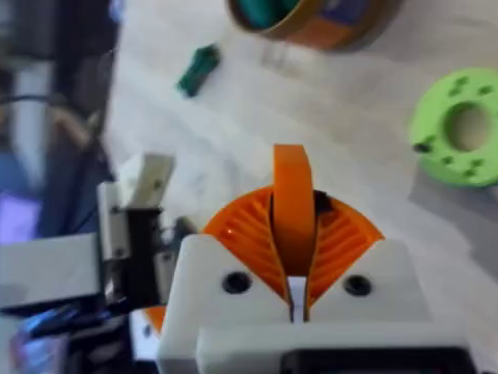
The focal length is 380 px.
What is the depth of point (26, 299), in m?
0.329
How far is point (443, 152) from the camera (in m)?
0.290
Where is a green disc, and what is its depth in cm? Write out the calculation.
Pixel: (476, 87)
Endpoints: (468, 185), (481, 69)
Apparent size = sqrt((481 - 468)^2 + (185 - 69)^2) = 117 px
Real size: about 8.3 cm
Distance from the camera = focal length * real size / apparent size = 380 * 8.3 / 117 = 27.0 cm
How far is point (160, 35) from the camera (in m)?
0.706
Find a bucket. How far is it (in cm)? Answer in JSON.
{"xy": [324, 24], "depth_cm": 32.7}
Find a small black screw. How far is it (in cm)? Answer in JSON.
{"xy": [356, 284], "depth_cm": 13.4}
